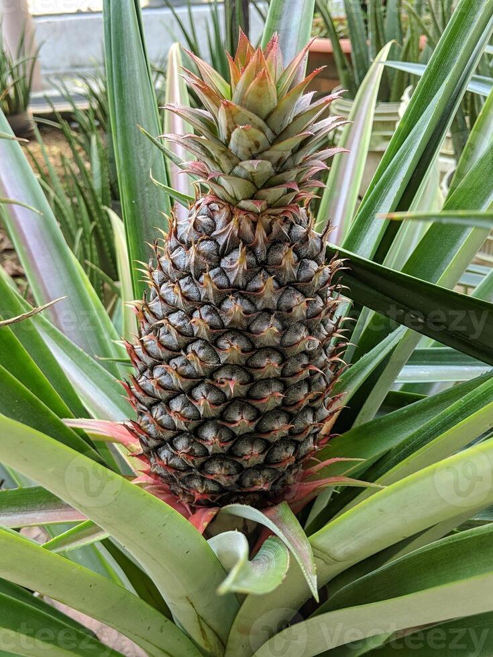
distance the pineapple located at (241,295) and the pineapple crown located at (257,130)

Around 3.5 inches, point to point.

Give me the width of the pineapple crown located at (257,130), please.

Just about 3.7 inches.

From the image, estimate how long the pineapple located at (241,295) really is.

About 10.3 inches.

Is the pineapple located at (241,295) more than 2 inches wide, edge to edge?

yes

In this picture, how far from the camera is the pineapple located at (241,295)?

The camera is 18.5 inches from the pineapple located at (241,295).

